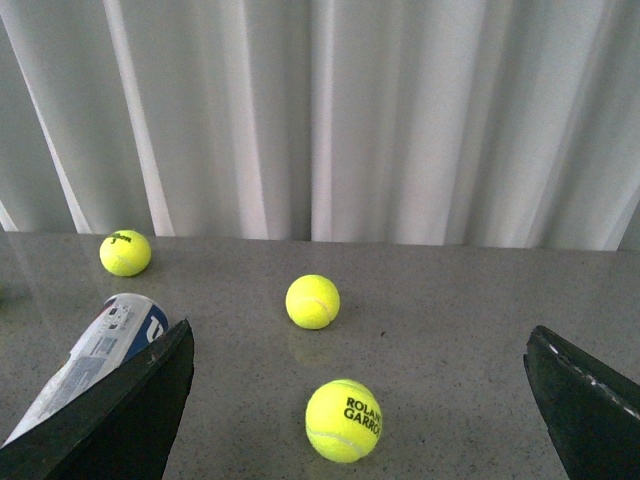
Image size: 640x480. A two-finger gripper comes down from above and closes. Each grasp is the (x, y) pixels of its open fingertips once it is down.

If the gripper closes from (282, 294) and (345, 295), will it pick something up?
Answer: Yes

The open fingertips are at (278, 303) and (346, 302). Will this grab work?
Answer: Yes

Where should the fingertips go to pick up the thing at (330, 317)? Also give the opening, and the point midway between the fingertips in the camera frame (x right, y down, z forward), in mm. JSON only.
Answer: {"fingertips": [[278, 306], [346, 301]], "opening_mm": 85, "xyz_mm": [-10, 74, 500]}

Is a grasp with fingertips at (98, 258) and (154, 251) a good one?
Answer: Yes

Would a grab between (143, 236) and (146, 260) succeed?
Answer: No

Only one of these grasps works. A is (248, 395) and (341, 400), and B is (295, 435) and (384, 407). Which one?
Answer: B

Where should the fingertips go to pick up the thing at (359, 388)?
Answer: [[294, 419], [394, 429]]

